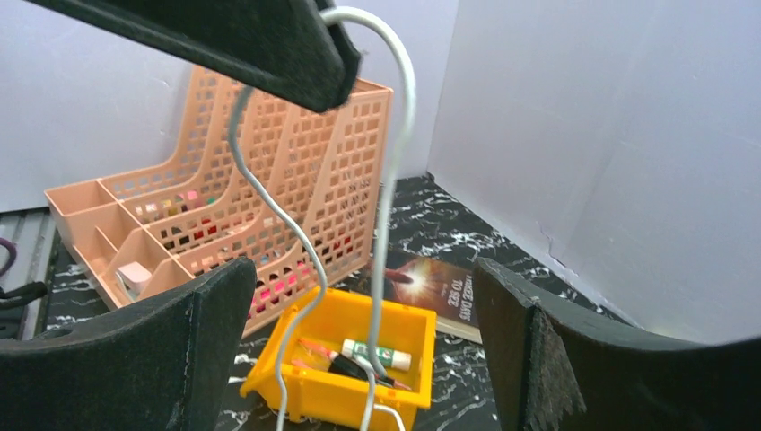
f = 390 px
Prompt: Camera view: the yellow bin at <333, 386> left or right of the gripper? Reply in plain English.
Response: Horizontally, the yellow bin at <333, 386> is offset from the gripper to the left.

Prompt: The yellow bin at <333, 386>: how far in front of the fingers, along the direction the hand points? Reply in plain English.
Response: The gripper's remaining advance to be level with the yellow bin at <333, 386> is 1.0 inches.

